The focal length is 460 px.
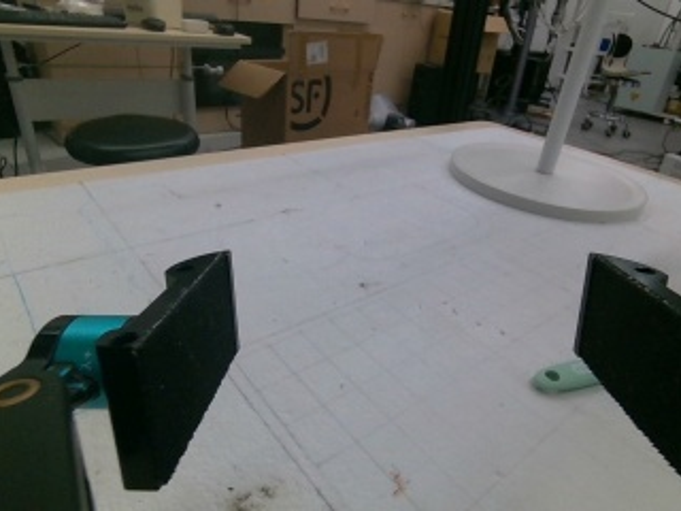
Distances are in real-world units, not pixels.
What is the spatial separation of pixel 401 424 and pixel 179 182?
311 mm

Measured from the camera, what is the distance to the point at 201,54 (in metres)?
1.97

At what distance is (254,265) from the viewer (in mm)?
307

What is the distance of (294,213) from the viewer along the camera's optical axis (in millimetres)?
381

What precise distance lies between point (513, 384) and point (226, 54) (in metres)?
2.04

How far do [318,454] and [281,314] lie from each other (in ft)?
0.31

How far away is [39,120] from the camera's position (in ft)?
5.66

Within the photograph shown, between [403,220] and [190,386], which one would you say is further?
[403,220]

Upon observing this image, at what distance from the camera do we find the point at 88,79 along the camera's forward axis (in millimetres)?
1770

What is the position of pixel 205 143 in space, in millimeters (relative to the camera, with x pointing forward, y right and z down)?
(2576, -741, -616)

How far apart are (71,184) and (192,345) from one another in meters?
0.38

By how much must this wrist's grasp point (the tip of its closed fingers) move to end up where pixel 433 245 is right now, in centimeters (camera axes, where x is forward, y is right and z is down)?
(23.7, 5.6, -1.5)

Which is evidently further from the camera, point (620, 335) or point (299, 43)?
point (299, 43)

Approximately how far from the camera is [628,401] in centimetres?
8.3

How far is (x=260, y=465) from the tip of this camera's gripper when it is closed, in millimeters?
110

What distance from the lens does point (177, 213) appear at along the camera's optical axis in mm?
363

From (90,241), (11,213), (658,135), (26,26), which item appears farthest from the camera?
(658,135)

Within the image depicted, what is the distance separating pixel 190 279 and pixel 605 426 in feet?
0.68

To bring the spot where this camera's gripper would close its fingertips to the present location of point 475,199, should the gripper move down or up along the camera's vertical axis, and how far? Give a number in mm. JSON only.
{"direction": "up", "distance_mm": 62}

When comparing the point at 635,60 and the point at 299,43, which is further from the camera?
the point at 635,60

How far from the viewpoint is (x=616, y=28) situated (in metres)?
3.85

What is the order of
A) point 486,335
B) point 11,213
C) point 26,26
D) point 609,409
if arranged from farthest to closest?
point 26,26 → point 11,213 → point 486,335 → point 609,409

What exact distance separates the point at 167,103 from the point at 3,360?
192.3 centimetres

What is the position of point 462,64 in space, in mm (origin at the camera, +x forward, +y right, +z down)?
(1430, 386, -599)

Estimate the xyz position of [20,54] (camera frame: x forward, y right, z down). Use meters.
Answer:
(1.773, -1.198, -0.754)

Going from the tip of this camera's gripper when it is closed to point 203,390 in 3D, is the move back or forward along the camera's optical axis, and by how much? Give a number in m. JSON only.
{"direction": "back", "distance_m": 0.028}

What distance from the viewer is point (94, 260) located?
297 mm
